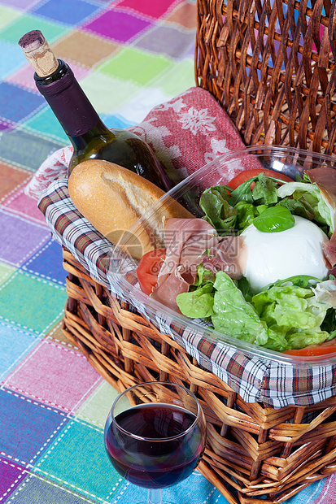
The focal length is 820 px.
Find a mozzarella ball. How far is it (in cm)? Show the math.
Position in the image: (282, 254)
Opposite edges: (239, 262), (327, 241)
Apparent size = √((327 - 239)² + (262 - 241)²) = 90 px
Real size ≈ 8.4 cm
Distance from the camera = focal length × real size / apparent size = 820 × 8.4 / 90 = 76.5 cm
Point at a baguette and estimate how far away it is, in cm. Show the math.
Position in the image: (120, 205)
Opposite edges: (72, 172), (161, 231)
Apparent size = √((161 - 72)² + (231 - 172)²) = 107 px
Real size ≈ 10.7 cm
Distance from the camera = focal length × real size / apparent size = 820 × 10.7 / 107 = 82.0 cm
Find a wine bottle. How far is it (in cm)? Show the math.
Position in the image: (87, 116)
Opposite edges: (19, 41), (163, 189)
Apparent size = √((163 - 19)² + (189 - 41)²) = 206 px
Real size ≈ 20.6 cm
Distance from the camera = focal length × real size / apparent size = 820 × 20.6 / 206 = 82.0 cm
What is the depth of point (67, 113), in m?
0.80
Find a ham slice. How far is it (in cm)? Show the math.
Position in the image: (192, 256)
Opposite edges: (152, 293), (230, 236)
Apparent size = √((230 - 152)² + (293 - 236)²) = 97 px
Real size ≈ 9.1 cm
Distance from the camera = focal length × real size / apparent size = 820 × 9.1 / 97 = 76.9 cm
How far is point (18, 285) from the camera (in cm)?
100.7
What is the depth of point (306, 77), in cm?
84.1
